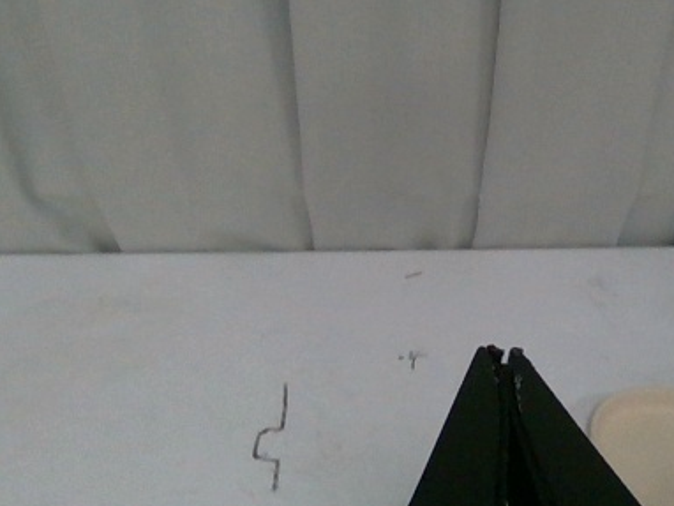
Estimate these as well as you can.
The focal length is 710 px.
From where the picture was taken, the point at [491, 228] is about 0.497 metres away.
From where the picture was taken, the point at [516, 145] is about 0.436 metres away.
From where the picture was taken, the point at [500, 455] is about 0.077 metres away.
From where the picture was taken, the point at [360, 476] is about 0.380 metres away.
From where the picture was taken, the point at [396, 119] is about 0.424 metres away.
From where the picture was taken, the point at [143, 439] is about 0.410 metres away.
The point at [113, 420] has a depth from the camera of 0.423 metres.
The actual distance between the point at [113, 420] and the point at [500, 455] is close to 0.381 metres.
